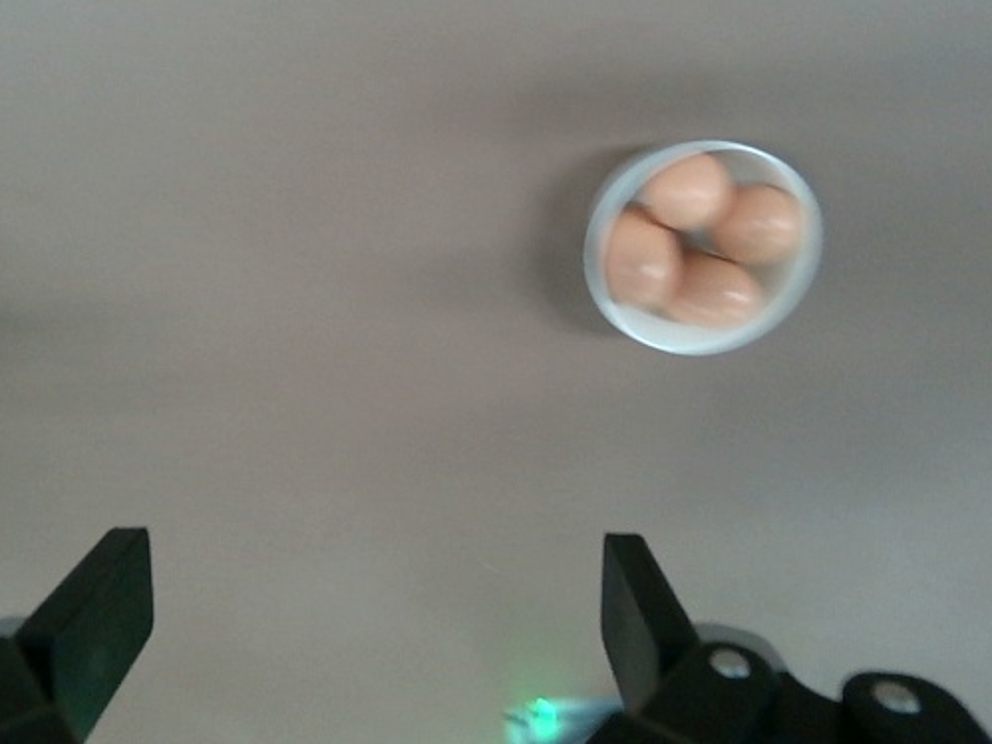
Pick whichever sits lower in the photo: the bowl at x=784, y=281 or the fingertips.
In the photo, the fingertips appear lower than the bowl at x=784, y=281.
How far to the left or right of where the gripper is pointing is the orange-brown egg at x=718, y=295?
My estimate is 16.5 centimetres to the right.
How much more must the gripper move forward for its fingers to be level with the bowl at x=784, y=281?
About 25.8 centimetres along the axis.
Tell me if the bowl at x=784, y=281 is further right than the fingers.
yes
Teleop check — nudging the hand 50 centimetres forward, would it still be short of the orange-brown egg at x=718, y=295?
no
